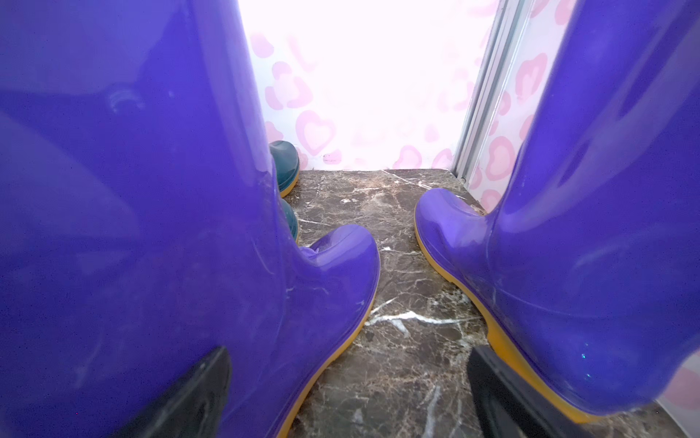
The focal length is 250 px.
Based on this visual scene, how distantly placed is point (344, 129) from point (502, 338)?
380mm

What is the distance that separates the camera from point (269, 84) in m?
0.40

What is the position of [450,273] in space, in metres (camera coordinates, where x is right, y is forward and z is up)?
(0.109, 0.258, -0.052)

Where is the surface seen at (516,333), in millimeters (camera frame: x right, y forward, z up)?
(125, 180, -78)

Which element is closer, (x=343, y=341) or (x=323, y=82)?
(x=343, y=341)

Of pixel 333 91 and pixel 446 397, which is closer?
pixel 446 397

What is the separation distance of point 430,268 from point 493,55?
34.5 centimetres

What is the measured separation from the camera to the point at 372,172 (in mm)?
458

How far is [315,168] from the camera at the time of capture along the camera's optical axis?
19.35 inches

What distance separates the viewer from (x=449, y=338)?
220mm

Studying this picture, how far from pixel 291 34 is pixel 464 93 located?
0.31m

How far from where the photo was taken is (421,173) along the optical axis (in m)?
0.46

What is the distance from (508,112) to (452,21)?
16.2 centimetres

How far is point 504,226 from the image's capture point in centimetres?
18.1

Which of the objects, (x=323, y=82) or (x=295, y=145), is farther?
(x=295, y=145)

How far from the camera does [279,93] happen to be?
1.356 feet

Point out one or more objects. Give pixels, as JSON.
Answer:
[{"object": "fat purple boot", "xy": [606, 189]}, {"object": "thin purple boot", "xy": [133, 189]}]

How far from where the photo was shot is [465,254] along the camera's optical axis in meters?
0.23
